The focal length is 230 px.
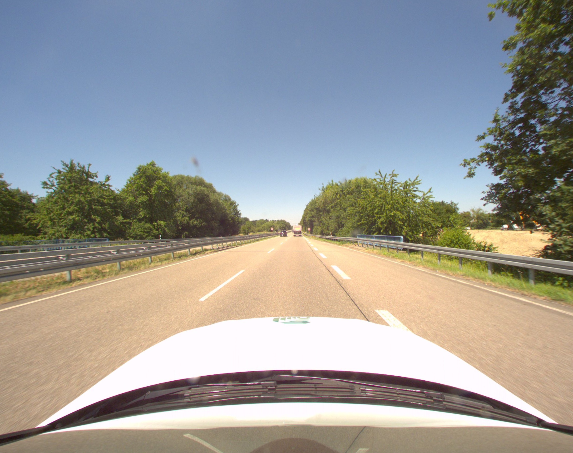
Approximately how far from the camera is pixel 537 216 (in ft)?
29.5

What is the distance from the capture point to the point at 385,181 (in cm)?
2550

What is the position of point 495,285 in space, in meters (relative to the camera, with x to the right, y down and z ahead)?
(5.92, 1.64, 6.47)

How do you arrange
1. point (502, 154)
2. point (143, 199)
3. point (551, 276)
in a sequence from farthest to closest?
point (143, 199) > point (502, 154) > point (551, 276)

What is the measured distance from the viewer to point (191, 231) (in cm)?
5251

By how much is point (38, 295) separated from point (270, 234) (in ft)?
183

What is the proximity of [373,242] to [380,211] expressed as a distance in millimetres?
8547

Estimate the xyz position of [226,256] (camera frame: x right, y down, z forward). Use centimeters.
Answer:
(-373, 189, 1451)

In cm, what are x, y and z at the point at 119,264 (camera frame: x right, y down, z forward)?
(-681, 155, 945)

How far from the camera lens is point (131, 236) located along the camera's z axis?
108 ft

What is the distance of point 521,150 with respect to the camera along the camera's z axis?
900cm

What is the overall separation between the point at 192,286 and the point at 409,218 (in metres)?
26.0

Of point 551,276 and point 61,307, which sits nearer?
point 61,307

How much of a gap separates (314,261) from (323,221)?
91.9 feet

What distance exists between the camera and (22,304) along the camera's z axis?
5.06 metres

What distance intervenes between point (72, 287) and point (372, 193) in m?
28.6

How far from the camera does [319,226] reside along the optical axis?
165 ft

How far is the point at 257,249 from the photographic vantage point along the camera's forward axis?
20.2 m

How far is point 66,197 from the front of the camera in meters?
30.5

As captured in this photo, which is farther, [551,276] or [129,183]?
[129,183]

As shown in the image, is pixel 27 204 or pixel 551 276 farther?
pixel 27 204

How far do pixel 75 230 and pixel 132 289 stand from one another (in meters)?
31.5

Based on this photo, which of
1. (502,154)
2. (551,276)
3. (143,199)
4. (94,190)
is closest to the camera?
(551,276)
